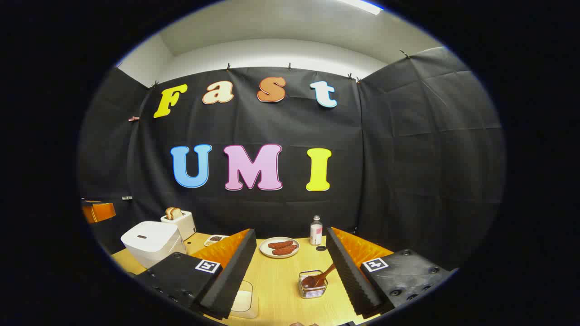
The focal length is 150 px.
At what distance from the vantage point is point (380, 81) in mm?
833

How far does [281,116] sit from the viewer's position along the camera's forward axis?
93.3cm

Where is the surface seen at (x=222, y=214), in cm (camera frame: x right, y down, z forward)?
(-44.3, 35.8, 82.2)

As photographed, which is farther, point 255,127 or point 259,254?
point 255,127

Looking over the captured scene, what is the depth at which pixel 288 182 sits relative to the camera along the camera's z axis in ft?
3.005

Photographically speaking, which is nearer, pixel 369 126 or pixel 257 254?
pixel 257 254

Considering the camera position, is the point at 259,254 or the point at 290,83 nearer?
the point at 259,254

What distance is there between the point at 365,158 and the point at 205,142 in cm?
117.6

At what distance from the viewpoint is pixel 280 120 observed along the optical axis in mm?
930

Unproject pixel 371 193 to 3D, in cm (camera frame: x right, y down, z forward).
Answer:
(59.3, 22.7, 93.2)

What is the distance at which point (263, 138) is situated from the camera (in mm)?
892

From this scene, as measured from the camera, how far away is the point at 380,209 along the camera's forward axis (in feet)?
2.695

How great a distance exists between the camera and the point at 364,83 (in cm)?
102.4

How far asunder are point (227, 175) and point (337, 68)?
5.037 feet

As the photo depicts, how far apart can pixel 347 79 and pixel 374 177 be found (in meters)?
1.075

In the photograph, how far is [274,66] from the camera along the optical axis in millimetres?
978

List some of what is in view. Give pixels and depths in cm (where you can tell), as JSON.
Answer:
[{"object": "wooden table", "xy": [281, 281]}, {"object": "small bottle", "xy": [316, 229], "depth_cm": 67.3}, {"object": "wire chopstick holder", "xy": [312, 285]}, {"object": "rice cooker", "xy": [151, 242]}]

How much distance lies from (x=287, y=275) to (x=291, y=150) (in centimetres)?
79.8
